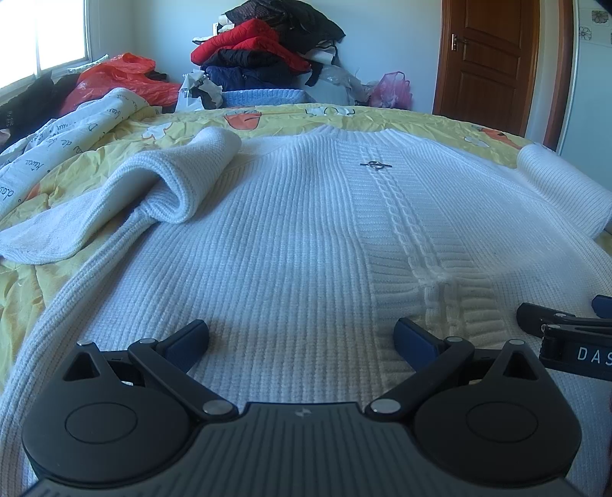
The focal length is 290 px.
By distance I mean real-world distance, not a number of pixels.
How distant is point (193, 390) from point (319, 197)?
205 millimetres

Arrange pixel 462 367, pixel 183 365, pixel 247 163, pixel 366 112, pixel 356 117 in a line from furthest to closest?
pixel 366 112 → pixel 356 117 → pixel 247 163 → pixel 183 365 → pixel 462 367

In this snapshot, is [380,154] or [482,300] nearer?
[482,300]

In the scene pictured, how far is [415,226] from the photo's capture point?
219mm

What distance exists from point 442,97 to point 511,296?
7.575 ft

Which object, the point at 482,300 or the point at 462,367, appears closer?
the point at 462,367

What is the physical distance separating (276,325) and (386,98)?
200.8 cm

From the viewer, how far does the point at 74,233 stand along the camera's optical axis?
0.722 ft

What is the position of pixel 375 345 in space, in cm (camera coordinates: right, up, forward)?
(3.7, -4.6, 13.8)

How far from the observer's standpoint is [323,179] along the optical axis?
0.273 metres

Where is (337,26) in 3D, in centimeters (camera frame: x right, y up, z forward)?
(26.0, 170.2, 163.4)

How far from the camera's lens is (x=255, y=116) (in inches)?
17.85

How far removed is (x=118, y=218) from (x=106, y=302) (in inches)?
3.69

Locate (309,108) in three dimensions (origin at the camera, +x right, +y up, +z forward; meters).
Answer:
(0.014, 0.309, 0.556)

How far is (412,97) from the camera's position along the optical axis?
1907mm

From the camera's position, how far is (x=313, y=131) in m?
0.367

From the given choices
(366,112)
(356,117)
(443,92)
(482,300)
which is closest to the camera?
(482,300)

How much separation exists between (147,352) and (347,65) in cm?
233.7

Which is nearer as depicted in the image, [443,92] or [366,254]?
[366,254]

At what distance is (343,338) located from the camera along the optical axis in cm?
14.1

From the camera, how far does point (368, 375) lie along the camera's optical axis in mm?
125

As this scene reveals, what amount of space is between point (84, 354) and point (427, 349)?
0.415ft

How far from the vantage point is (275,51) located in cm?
131.8
